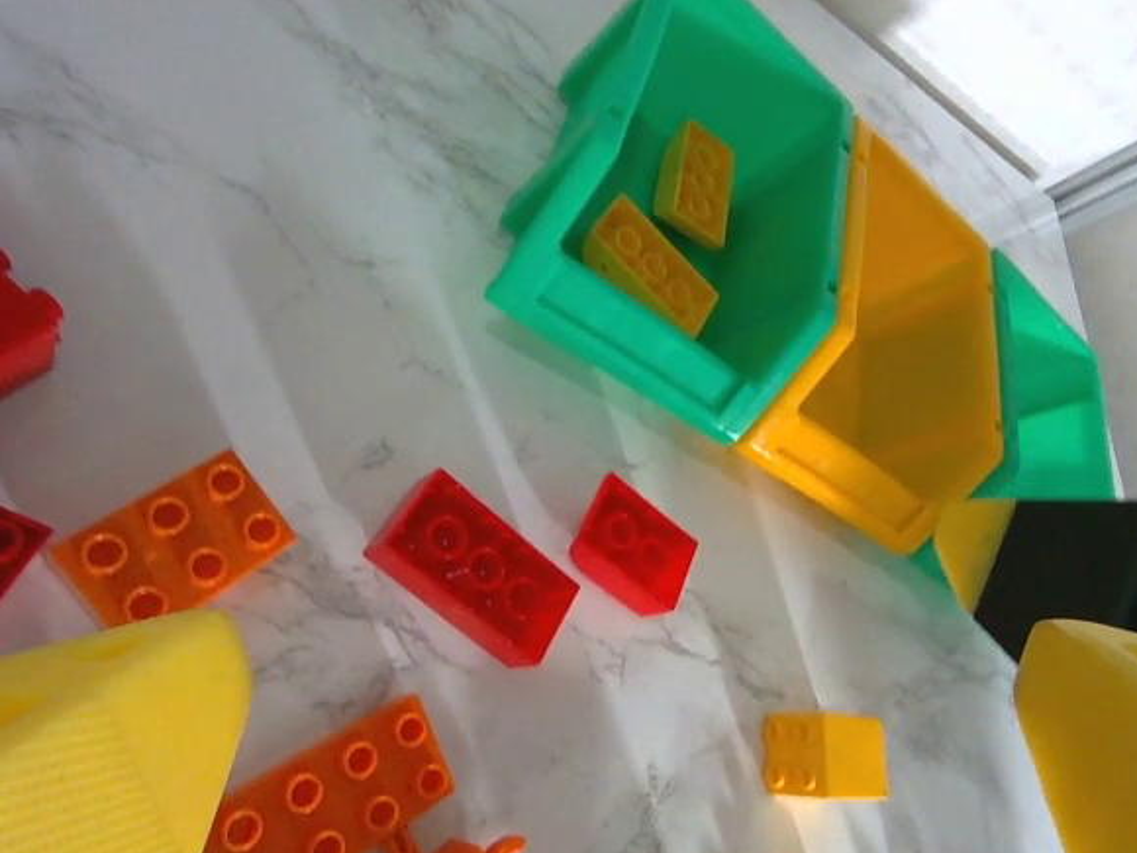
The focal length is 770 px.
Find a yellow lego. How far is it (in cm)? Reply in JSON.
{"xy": [630, 251], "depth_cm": 32.7}
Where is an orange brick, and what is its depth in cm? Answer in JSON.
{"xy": [163, 555], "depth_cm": 19.1}
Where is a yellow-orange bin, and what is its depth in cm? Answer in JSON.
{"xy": [887, 424], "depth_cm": 41.2}
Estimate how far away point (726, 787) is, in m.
0.301
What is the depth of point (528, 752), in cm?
25.5
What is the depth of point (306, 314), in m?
0.254
